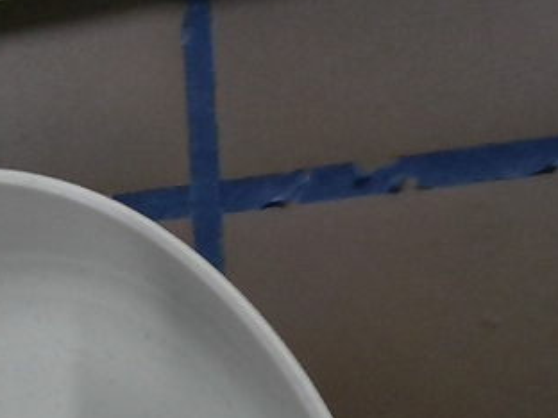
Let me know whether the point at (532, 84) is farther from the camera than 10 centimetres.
yes
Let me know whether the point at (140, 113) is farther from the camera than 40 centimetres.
no
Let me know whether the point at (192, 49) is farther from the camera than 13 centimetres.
yes
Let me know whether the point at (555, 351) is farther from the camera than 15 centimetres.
yes
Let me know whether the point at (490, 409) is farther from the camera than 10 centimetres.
yes
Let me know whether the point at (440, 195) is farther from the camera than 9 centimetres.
yes
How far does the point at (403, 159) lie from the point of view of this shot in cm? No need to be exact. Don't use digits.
twenty-two centimetres
